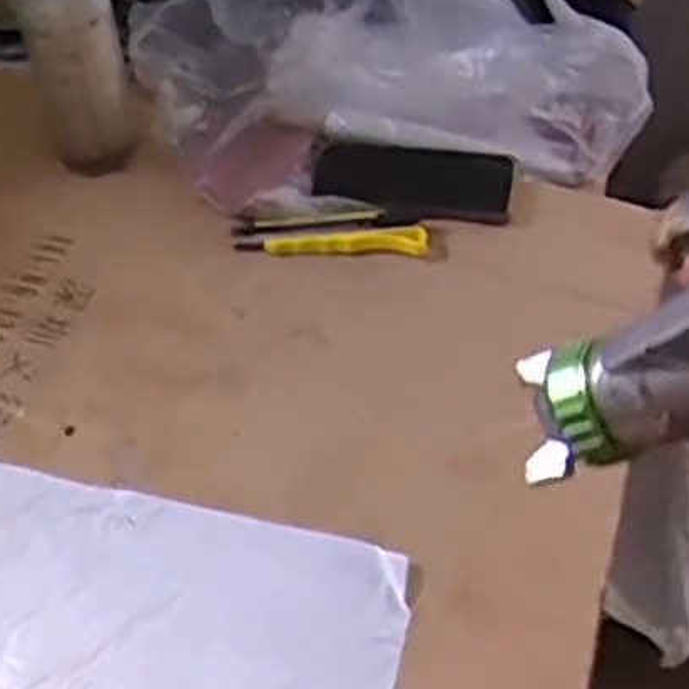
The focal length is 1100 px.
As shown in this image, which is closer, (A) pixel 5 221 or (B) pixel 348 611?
(B) pixel 348 611

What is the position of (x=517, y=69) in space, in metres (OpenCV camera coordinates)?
(0.144, -0.229, 0.914)

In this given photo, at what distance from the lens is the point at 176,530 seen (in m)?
0.695

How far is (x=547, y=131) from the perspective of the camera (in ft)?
3.088

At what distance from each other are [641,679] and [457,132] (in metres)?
0.771

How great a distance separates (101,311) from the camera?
832 millimetres

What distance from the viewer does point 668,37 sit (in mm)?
1570

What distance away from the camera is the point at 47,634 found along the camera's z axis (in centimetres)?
65.2

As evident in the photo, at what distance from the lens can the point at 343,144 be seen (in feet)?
3.113

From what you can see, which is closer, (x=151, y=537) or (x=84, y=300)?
(x=151, y=537)

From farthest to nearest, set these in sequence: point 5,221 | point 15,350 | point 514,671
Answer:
point 5,221 > point 15,350 > point 514,671

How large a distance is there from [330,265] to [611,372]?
0.603 m

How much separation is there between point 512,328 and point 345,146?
9.53 inches

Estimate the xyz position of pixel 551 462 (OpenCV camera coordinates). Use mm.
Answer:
(49, 28, 268)

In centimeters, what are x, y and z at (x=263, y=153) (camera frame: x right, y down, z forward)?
(-7.2, -17.0, 96.8)

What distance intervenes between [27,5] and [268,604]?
461 mm

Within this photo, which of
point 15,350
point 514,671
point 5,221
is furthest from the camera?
point 5,221

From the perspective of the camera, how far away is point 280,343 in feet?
2.628

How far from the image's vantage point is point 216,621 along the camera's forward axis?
0.660 meters

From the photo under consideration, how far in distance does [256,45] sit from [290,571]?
0.540 meters

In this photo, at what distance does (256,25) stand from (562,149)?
30.3cm

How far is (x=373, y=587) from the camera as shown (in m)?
0.662

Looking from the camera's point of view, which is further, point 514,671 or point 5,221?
point 5,221
